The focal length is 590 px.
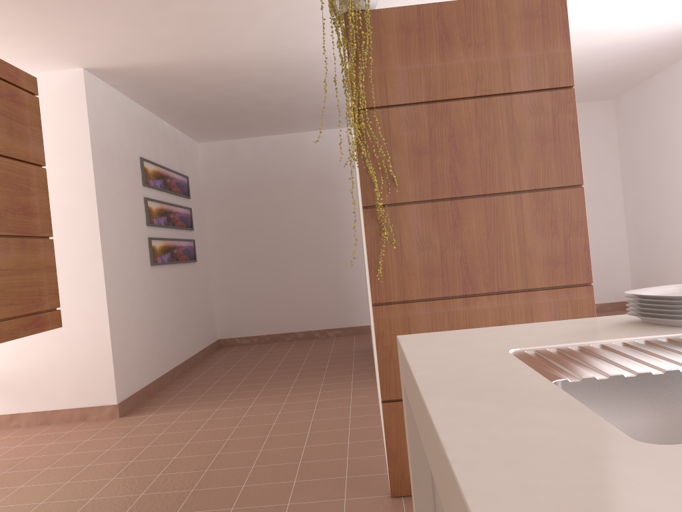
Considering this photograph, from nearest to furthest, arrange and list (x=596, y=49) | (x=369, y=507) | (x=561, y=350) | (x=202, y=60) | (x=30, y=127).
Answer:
(x=561, y=350) → (x=369, y=507) → (x=30, y=127) → (x=202, y=60) → (x=596, y=49)

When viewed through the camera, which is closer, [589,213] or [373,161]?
[373,161]

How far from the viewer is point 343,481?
8.74ft

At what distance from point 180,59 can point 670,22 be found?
3.64 meters

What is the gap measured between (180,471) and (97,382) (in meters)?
1.55

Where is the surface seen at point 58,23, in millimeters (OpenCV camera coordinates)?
(-1634, -1342, 3414)

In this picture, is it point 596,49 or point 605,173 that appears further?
point 605,173

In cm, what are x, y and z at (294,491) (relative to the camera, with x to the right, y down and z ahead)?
(-21, 104, 260)

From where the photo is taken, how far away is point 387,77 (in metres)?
2.41

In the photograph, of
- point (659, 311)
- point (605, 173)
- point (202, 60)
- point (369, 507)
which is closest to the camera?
point (659, 311)

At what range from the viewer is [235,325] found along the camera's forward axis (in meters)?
7.20

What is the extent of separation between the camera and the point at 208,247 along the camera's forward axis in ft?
23.5

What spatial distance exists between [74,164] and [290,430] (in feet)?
7.95

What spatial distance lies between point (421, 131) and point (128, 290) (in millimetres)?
3068

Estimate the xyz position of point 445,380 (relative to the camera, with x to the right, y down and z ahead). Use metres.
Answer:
(0.18, 0.21, 1.01)

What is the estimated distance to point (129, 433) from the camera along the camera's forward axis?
378 centimetres

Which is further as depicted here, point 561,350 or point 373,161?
point 373,161

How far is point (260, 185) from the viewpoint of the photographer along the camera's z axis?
7.17 meters

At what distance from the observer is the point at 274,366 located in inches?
221

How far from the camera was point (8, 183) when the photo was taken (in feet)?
8.25

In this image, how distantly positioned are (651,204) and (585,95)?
4.63 feet

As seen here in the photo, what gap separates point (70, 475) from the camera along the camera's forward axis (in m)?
3.09

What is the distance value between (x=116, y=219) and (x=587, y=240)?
3.45m
